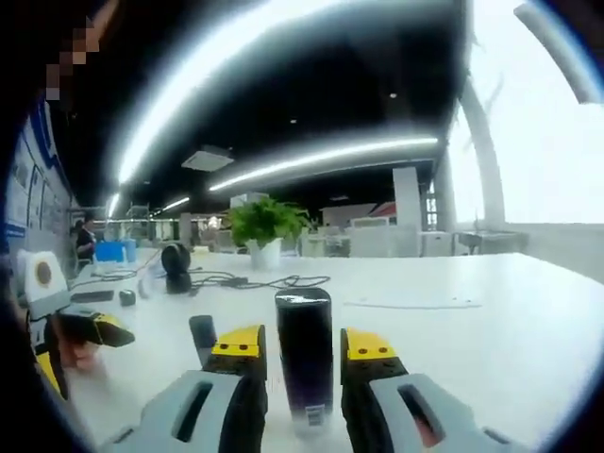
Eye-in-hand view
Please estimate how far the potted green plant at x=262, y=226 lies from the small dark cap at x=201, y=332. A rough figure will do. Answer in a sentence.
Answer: The distance separating the potted green plant at x=262, y=226 and the small dark cap at x=201, y=332 is roughly 0.7m.
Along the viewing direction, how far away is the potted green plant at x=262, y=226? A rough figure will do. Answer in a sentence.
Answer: The distance between the camera and the potted green plant at x=262, y=226 comes out to 0.8m.
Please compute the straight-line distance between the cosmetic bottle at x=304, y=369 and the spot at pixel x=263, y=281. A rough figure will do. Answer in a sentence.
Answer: Measured point to point, the cosmetic bottle at x=304, y=369 and the spot at pixel x=263, y=281 are 0.6m apart.
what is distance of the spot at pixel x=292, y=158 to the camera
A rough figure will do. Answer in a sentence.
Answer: Measured from the camera, the spot at pixel x=292, y=158 is 4.0m away.
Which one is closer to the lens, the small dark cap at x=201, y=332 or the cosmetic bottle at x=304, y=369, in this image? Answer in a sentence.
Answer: Weighing the small dark cap at x=201, y=332 against the cosmetic bottle at x=304, y=369 for camera distance, the nearer is the cosmetic bottle.
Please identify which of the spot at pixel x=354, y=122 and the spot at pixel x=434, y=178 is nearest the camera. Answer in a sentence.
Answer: When the spot at pixel x=354, y=122 and the spot at pixel x=434, y=178 are compared by distance to the camera, the closer is the spot at pixel x=354, y=122.
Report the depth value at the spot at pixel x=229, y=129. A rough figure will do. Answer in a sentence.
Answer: The distance between the lens and the spot at pixel x=229, y=129 is 2.8m.
